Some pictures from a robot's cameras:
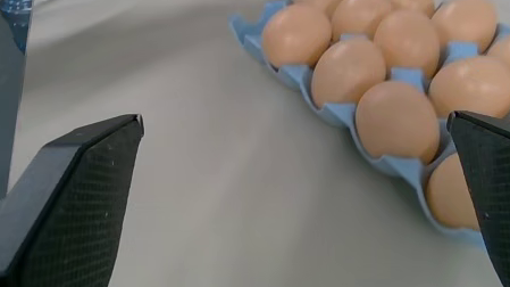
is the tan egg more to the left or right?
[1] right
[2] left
[1]
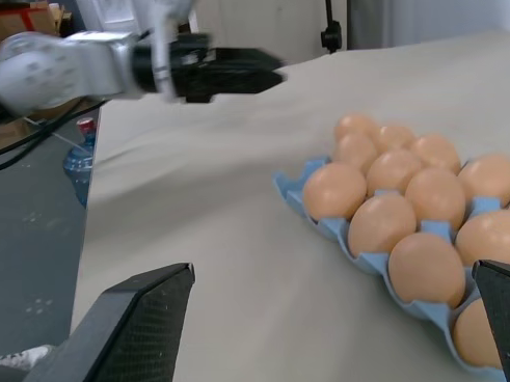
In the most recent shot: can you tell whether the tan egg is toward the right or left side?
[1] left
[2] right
[2]
